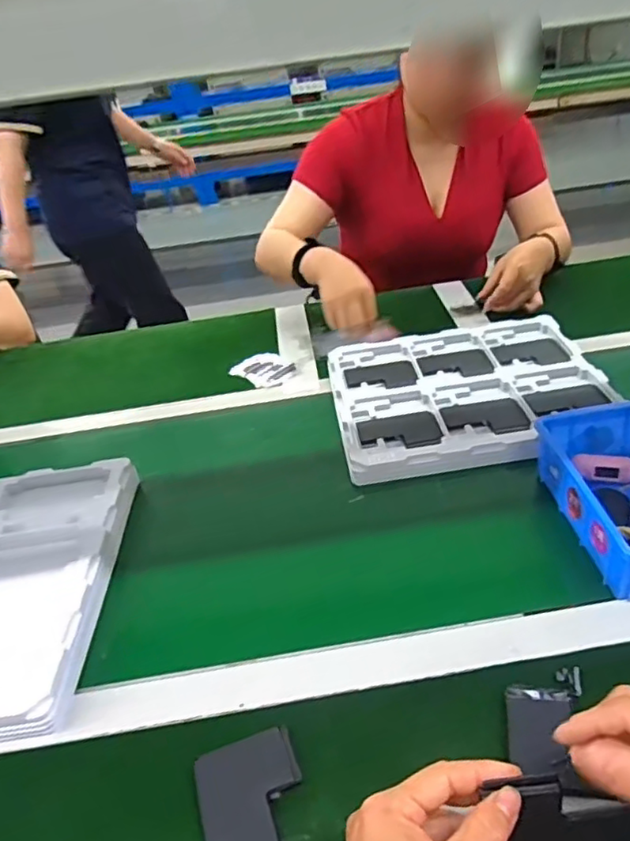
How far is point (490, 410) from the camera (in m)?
0.726
